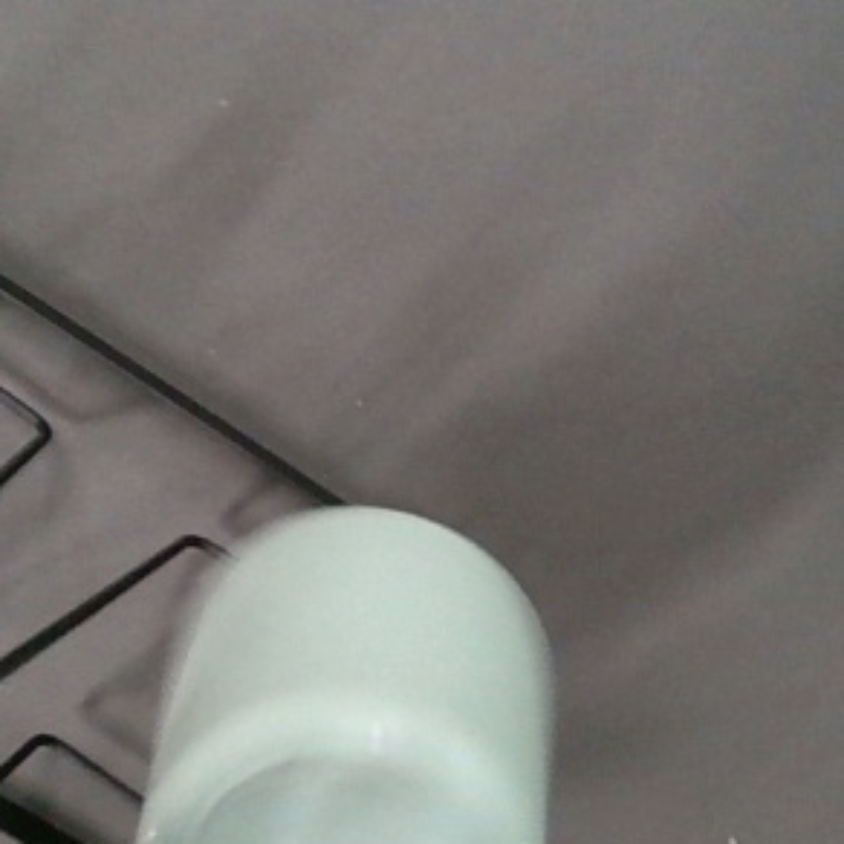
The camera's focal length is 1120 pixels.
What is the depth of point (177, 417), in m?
0.294
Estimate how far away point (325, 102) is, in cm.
27.5
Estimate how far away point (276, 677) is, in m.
0.157
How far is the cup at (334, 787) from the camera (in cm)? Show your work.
Physical span ≈ 5.7 cm
Opposite edges: (151, 767), (547, 811)
Apparent span = √((547 - 151)² + (811 - 767)²) = 398 px
Depth = focal length × physical span / apparent span = 1120 × 5.7 / 398 = 16.0 cm
